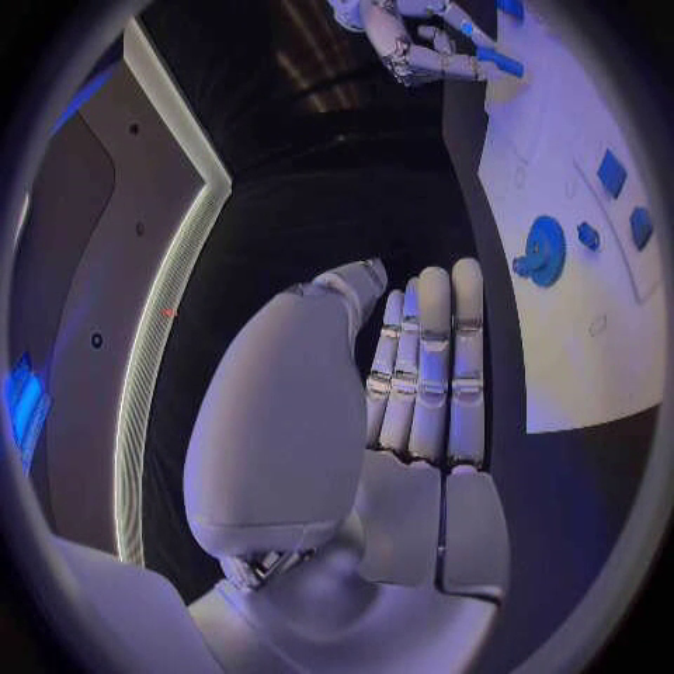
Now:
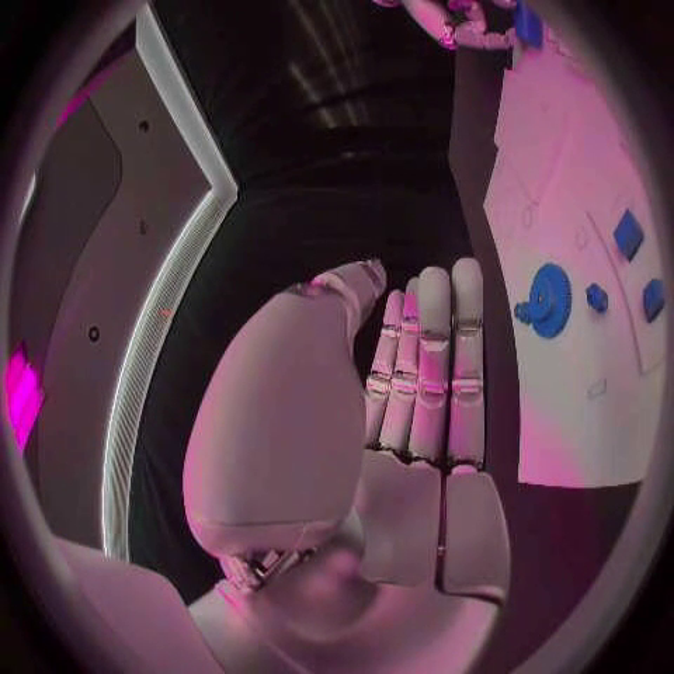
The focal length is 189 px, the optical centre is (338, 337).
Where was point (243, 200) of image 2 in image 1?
[237, 192]
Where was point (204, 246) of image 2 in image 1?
[201, 242]
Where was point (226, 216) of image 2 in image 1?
[222, 210]
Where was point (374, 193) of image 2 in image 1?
[369, 173]
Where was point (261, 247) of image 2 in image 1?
[259, 237]
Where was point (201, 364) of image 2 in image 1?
[205, 358]
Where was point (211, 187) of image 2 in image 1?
[205, 182]
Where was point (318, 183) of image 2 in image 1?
[312, 168]
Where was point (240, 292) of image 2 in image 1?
[240, 283]
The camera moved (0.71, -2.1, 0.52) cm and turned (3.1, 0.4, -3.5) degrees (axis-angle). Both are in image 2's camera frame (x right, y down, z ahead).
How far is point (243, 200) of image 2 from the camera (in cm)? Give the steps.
Match in image 1: (237, 192)
Lens distortion: too large to triangulate
Depth by eye: about 126.7 cm
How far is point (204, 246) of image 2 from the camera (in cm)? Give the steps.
Match in image 1: (201, 242)
Lens distortion: too large to triangulate
Depth by eye: about 122.1 cm
